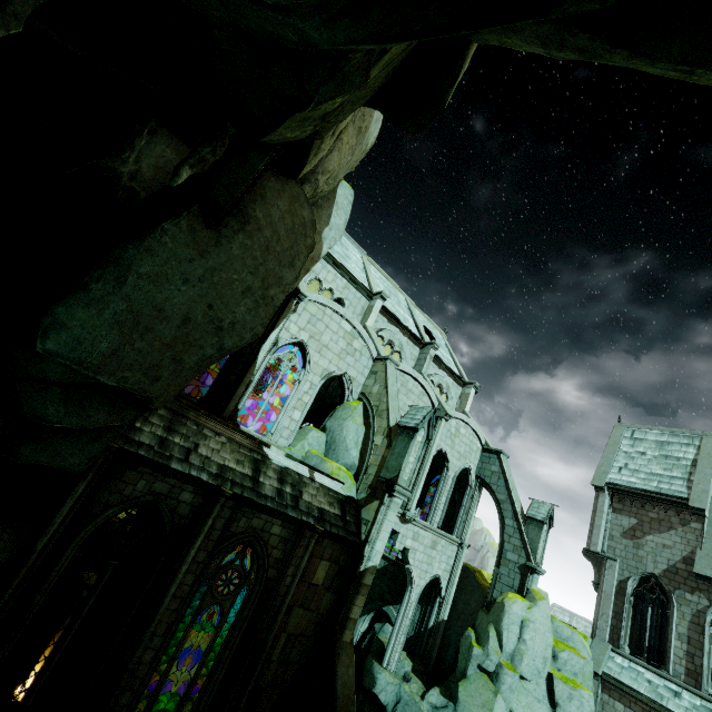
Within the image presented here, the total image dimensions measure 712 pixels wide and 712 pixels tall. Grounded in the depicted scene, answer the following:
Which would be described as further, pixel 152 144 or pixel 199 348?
pixel 199 348

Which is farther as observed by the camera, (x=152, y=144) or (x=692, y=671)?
(x=692, y=671)

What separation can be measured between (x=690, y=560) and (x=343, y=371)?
2114cm

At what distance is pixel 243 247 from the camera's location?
7.45 meters

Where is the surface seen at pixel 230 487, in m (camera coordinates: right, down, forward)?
(-3.63, 3.82, 10.31)

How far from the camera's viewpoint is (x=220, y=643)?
1080 cm

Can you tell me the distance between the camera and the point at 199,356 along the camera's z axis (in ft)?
25.8

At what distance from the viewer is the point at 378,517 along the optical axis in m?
13.0

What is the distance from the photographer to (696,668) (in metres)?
17.0

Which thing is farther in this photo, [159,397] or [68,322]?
[159,397]

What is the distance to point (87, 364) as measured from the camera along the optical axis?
5812 millimetres

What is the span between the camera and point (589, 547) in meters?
22.1

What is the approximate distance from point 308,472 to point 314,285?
17.8 meters

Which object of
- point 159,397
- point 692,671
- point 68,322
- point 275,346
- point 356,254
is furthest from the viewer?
point 356,254

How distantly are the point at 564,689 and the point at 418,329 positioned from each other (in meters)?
21.2

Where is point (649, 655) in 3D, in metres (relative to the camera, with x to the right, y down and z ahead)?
(18.84, 19.27, 22.88)

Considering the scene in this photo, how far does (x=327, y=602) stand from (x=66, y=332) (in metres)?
11.6

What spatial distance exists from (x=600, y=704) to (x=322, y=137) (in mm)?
27715

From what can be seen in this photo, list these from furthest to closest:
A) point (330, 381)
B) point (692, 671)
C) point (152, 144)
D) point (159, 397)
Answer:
1. point (330, 381)
2. point (692, 671)
3. point (159, 397)
4. point (152, 144)

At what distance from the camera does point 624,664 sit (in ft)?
60.1

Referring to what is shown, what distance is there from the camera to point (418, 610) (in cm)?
2212

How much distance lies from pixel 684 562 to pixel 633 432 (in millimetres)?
8774

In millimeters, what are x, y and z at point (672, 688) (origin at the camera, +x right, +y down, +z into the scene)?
(15058, 15800, 16938)
